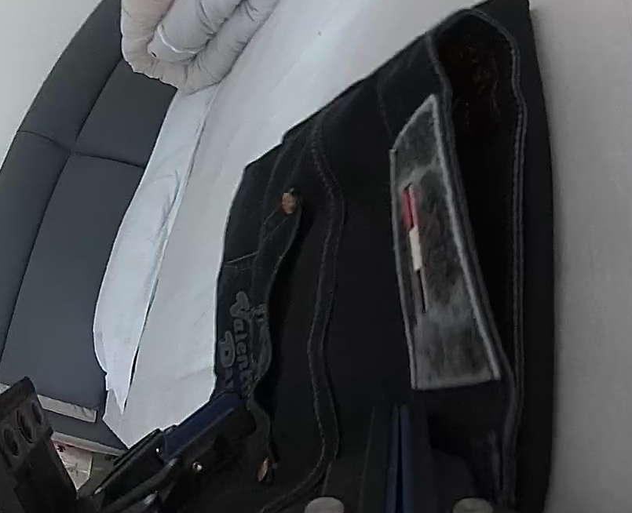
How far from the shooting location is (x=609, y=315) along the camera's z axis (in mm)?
111

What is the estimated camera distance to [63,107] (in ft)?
6.166

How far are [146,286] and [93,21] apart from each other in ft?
5.696

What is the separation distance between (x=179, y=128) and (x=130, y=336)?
753mm

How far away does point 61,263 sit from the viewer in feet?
5.446

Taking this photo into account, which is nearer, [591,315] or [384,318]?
[591,315]

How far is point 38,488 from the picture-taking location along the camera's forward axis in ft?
0.633

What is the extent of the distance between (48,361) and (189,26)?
1.199 m

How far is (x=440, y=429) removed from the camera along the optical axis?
0.127 m

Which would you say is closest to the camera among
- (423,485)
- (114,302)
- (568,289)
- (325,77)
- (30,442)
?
(423,485)

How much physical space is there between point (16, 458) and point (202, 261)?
47.5 centimetres

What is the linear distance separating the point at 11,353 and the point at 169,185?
2.839ft

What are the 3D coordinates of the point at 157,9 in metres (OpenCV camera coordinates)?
(-0.468, -0.685, 1.190)

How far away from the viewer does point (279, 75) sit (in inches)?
25.45

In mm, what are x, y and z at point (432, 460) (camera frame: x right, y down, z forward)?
(24, 43, 94)

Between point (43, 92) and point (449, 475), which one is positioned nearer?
point (449, 475)

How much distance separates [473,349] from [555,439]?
0.112 ft

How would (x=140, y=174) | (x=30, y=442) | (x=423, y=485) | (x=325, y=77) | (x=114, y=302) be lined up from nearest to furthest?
(x=423, y=485) → (x=30, y=442) → (x=325, y=77) → (x=114, y=302) → (x=140, y=174)

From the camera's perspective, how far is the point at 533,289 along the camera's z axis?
0.123 meters

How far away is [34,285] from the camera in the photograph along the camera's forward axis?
1.600 metres

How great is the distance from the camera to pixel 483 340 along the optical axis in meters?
0.117

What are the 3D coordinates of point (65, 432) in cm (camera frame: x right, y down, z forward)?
(-92.0, 59.1, 149.4)

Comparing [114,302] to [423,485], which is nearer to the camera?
[423,485]
